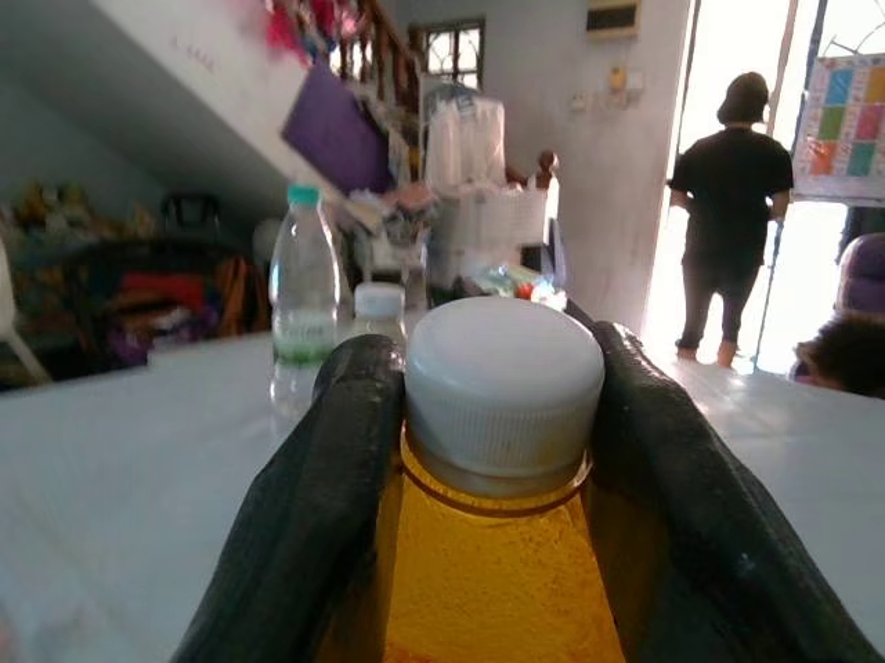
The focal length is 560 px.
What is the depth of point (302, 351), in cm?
49.8
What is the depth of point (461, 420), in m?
0.07
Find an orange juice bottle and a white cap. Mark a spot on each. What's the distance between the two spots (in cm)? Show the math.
Orange juice bottle: at (484, 582), depth ≈ 8.1 cm
White cap: at (502, 388), depth ≈ 6.9 cm
Offset across the image ≈ 2.9 cm
Depth offset = 8.1 − 6.9 = 1.2 cm
Distance = √(offset across the image² + depth offset²) = √(2.9² + 1.2²) = 3.1 cm
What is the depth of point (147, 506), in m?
0.36
